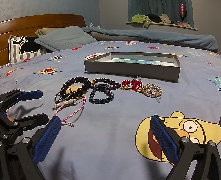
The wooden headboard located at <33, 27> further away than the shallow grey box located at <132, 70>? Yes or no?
yes
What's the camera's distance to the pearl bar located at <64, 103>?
around 20.9 centimeters
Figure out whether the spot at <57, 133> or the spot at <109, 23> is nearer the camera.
the spot at <57, 133>
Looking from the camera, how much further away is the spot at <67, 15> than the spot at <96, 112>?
around 121.4 centimeters
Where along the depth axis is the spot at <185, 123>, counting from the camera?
around 13.2 centimeters
